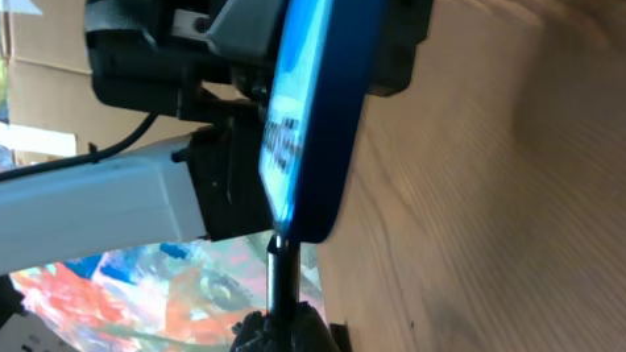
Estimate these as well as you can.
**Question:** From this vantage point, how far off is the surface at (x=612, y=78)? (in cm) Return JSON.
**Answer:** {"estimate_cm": 23.5}

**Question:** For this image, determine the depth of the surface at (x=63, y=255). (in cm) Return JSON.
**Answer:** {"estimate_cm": 23.1}

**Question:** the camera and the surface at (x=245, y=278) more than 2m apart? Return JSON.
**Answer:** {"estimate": false}

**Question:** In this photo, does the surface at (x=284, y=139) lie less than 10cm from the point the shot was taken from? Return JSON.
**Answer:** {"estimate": true}

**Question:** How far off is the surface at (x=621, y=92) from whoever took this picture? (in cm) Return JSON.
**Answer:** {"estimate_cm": 22.7}

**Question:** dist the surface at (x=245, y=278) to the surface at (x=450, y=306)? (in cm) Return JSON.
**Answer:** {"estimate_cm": 71.4}

